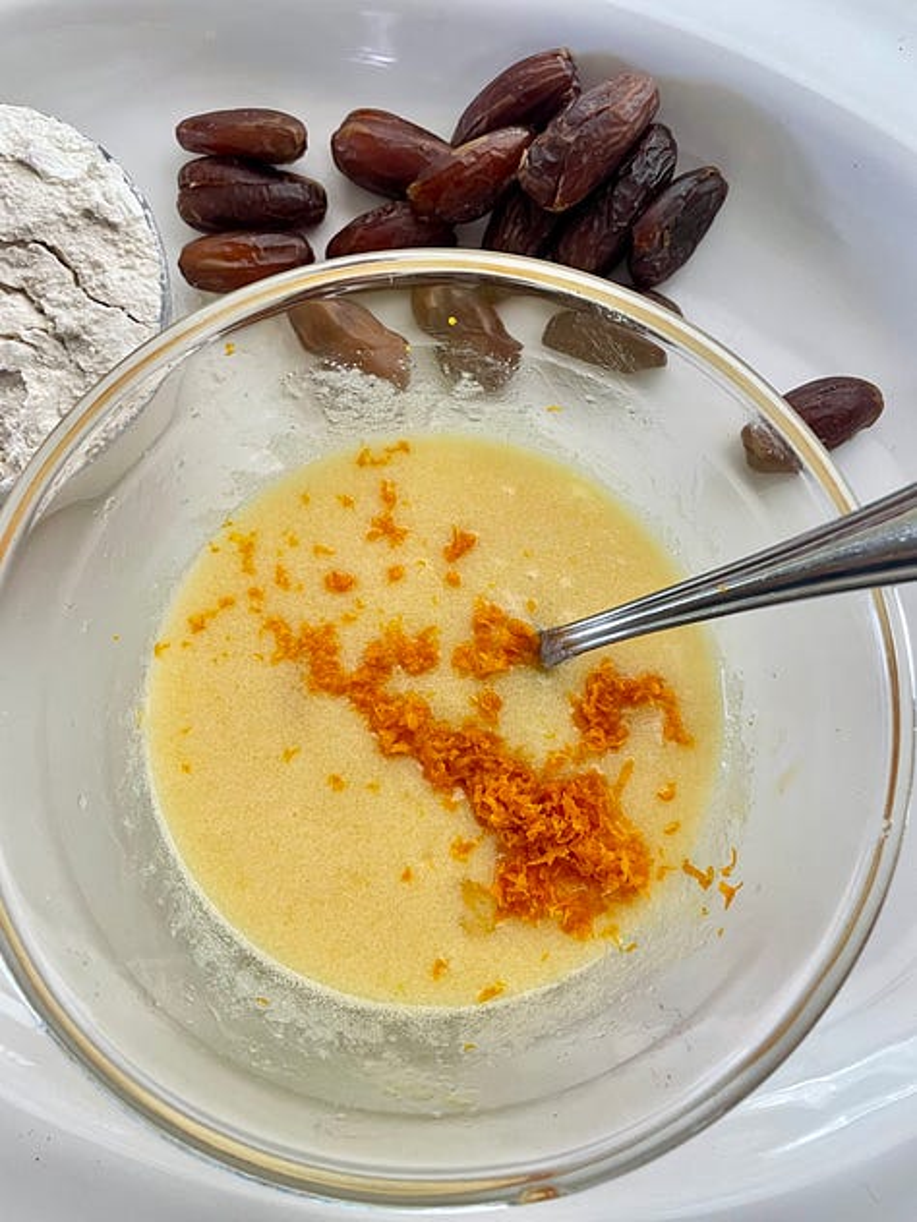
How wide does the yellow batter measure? 14.0 cm
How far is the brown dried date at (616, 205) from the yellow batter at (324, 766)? 16.0 cm
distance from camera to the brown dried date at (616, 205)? 52.3 cm
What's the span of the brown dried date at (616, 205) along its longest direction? 4.2 cm
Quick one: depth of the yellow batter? 49.8 cm
